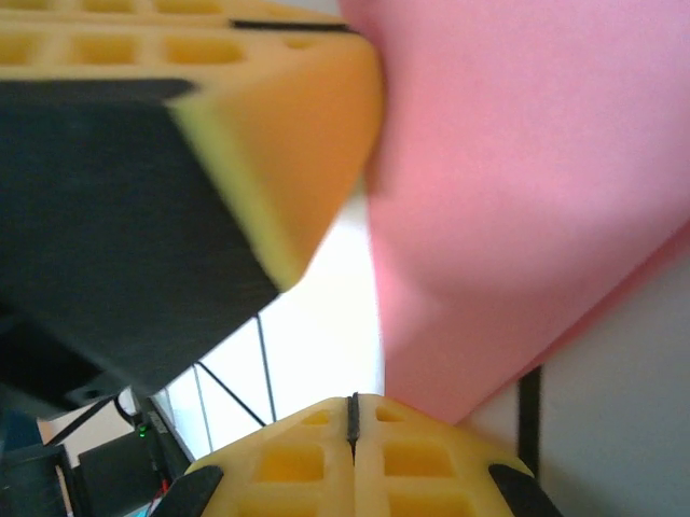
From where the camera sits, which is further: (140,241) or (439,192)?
(439,192)

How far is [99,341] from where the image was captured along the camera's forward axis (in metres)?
0.06

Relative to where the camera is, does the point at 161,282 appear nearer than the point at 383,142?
Yes

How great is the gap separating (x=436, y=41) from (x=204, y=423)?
0.25 meters

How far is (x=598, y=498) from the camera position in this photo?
0.203 ft

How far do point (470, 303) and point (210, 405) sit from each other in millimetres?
197

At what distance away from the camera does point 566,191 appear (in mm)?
56

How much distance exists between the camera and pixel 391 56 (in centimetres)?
7.4

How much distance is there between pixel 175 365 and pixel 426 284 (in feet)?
0.15

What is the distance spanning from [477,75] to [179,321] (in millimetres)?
57

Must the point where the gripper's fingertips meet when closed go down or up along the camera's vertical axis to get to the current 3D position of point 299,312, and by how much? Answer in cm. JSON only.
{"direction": "up", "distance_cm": 2.0}

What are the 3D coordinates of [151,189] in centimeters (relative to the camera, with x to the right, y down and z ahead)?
(-2.2, -0.8, 4.8)

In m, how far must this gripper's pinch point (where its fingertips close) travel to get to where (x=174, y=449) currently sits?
0.32

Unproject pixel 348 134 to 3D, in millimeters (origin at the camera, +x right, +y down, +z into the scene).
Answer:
(1, -21, 68)

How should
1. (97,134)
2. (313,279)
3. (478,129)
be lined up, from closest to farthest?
1. (97,134)
2. (478,129)
3. (313,279)

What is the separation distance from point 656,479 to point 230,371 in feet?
0.54

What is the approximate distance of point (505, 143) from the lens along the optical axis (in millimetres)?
61

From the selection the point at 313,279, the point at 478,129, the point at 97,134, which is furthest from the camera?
the point at 313,279

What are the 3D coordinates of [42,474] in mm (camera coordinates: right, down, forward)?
(-225, 158, 315)

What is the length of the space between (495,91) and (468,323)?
3.8 centimetres

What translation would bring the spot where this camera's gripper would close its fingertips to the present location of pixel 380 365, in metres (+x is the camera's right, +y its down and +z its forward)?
(0.006, -0.011, 0.004)

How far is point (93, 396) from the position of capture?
0.08 meters

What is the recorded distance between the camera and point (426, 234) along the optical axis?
0.253 feet

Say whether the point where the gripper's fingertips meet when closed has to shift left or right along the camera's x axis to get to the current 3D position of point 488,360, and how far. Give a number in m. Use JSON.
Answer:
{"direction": "right", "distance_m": 0.022}

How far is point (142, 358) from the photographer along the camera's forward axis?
0.07m

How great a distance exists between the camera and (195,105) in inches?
1.72

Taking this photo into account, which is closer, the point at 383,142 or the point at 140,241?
the point at 140,241
